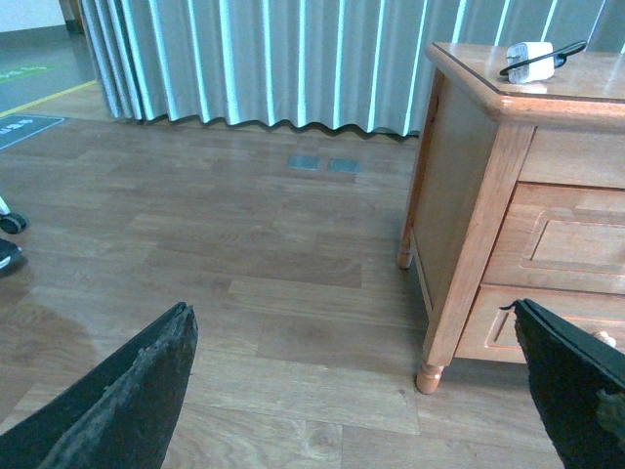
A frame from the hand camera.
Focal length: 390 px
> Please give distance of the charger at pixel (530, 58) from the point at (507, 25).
132.8 cm
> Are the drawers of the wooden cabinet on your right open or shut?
The drawers you can see are shut.
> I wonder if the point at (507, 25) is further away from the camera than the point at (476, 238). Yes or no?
Yes
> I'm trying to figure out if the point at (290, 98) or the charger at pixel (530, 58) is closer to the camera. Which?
The charger at pixel (530, 58)
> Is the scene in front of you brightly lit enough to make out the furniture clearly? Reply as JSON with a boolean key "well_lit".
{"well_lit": true}
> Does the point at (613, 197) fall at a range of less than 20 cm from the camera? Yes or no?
No
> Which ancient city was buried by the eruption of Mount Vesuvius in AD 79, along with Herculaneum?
Pompeii
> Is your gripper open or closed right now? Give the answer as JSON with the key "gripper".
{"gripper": "open"}
